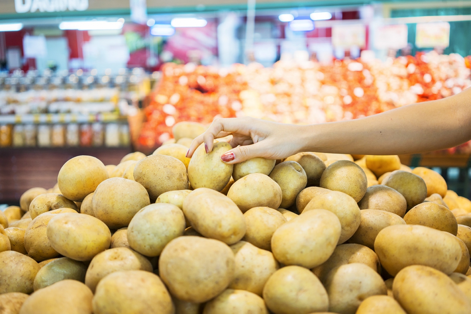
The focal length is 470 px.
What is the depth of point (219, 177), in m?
0.720
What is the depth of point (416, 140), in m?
0.777
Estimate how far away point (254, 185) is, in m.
0.683
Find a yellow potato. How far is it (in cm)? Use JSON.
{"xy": [417, 248], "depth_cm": 59.6}
